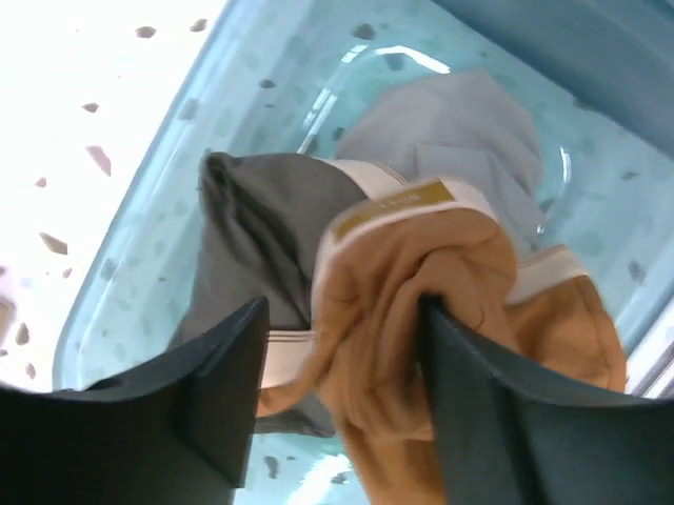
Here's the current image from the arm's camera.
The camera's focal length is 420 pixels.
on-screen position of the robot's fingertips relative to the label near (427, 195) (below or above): Below.
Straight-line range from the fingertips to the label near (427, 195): 5.1 centimeters.
